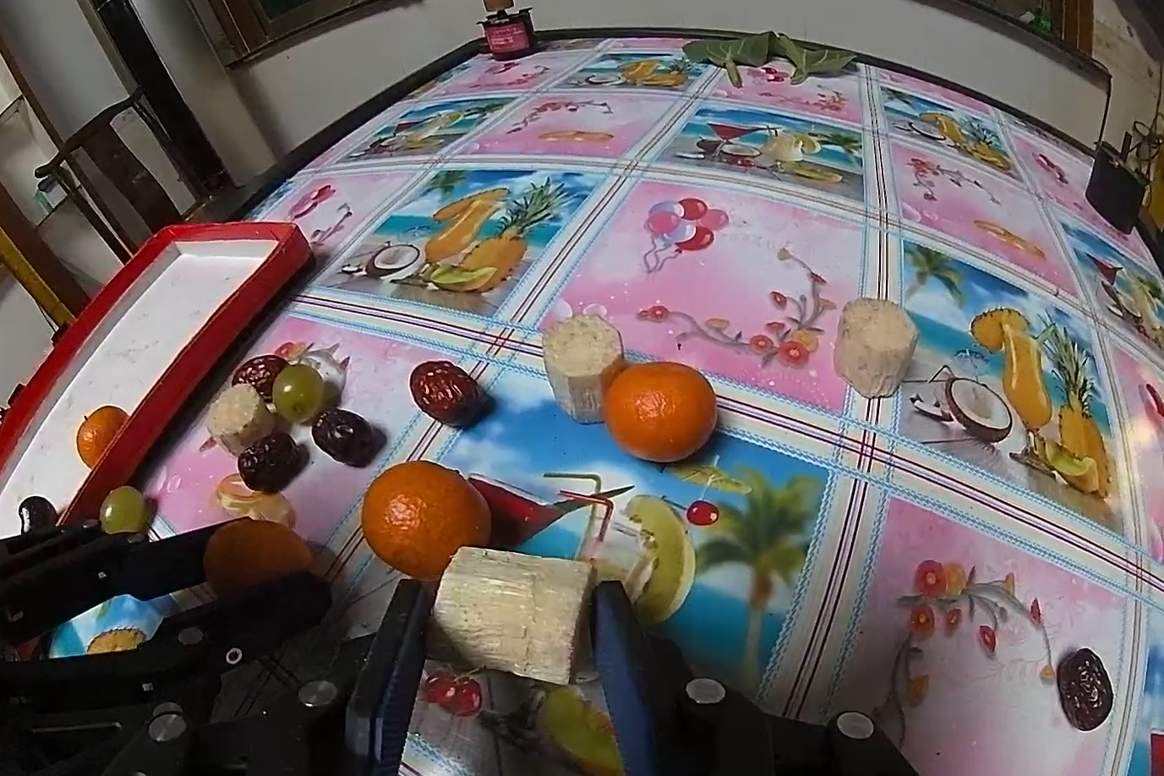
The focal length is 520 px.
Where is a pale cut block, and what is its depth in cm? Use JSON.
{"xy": [509, 609], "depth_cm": 11.0}
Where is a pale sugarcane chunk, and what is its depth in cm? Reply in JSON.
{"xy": [875, 342], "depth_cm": 13.8}
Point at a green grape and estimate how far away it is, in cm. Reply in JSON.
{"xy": [297, 392], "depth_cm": 20.1}
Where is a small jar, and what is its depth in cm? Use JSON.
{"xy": [509, 33], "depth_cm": 45.3}
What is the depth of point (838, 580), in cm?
12.6
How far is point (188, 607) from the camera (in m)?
0.175
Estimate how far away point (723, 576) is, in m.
0.138
